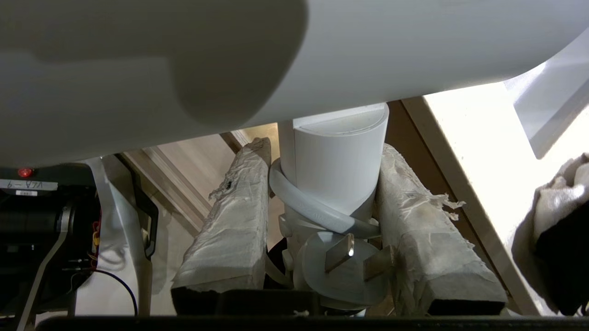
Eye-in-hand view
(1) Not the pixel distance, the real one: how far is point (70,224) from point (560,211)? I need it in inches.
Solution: 40 inches
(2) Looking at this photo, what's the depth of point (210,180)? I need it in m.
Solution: 0.81 metres
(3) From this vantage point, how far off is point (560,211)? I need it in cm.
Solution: 42 centimetres
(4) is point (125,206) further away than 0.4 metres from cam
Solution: yes
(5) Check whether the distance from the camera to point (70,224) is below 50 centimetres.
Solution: no
